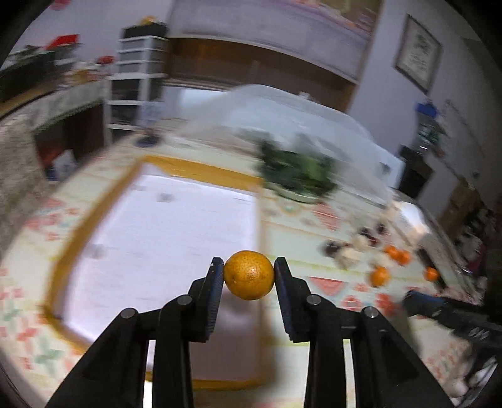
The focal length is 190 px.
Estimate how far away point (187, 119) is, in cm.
64.8
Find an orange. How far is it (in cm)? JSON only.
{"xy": [248, 272], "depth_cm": 11.0}
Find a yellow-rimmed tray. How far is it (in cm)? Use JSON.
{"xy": [178, 167], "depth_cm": 33.1}
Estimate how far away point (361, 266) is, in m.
0.298
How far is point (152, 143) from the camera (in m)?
0.441
